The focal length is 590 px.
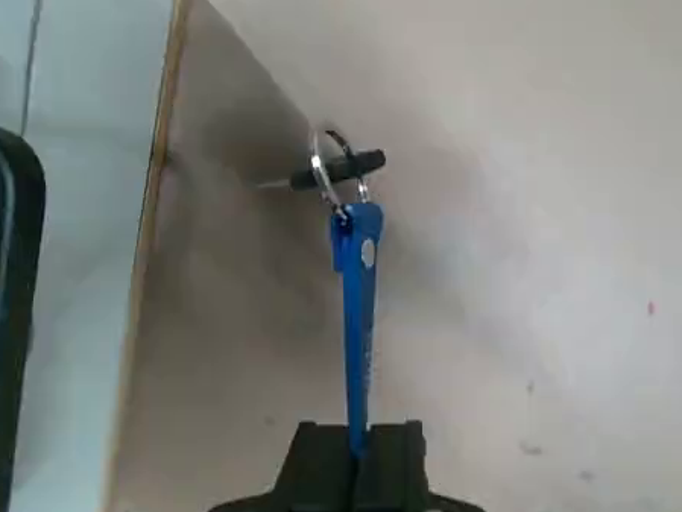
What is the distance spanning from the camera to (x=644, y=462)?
1.021 ft

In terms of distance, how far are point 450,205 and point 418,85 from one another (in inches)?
2.57

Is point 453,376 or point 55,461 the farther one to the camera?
point 453,376

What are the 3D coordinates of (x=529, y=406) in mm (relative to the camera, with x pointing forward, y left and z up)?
(318, -105, -84)

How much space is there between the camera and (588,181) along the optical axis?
11.81 inches

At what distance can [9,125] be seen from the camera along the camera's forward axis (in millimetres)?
212

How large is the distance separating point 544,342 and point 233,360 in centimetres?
17.6

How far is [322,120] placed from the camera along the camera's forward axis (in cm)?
31.8

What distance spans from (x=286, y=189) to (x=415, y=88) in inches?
3.44

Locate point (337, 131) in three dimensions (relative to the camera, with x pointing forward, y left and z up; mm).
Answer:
(318, 1, 67)

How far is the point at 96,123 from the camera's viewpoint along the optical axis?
26.3 cm

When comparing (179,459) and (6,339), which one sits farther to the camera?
(179,459)

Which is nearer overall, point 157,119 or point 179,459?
point 157,119

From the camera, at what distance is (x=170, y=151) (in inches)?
13.11

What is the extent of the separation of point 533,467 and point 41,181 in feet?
0.920

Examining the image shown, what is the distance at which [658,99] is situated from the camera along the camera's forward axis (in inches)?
11.40

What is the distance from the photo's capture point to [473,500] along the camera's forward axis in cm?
32.9

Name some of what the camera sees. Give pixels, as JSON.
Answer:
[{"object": "blue key", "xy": [357, 307]}]
